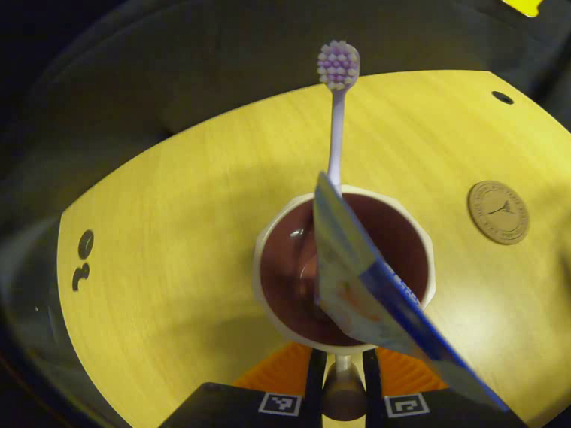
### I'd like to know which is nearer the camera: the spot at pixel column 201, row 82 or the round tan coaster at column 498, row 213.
round tan coaster at column 498, row 213

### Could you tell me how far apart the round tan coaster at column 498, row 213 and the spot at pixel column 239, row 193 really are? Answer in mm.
314

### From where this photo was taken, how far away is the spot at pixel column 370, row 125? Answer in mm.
298

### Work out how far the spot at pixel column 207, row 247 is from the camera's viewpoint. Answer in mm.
255

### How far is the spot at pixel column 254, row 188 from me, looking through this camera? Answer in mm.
280

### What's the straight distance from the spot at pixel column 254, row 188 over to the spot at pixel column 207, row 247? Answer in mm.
92

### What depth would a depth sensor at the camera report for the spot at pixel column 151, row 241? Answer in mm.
276

